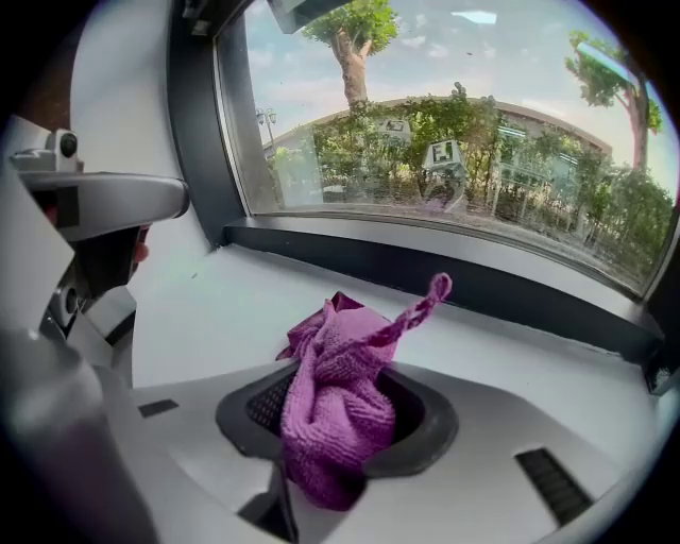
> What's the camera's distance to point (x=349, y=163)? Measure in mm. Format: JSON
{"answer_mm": 213}
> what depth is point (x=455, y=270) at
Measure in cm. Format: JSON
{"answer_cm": 12.4}
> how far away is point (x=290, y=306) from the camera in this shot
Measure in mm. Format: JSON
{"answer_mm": 176}
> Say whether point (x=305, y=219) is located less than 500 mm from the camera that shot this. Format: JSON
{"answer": true}
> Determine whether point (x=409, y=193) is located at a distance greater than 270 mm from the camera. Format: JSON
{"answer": false}
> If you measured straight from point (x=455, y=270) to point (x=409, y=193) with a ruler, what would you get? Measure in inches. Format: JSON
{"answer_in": 4.9}
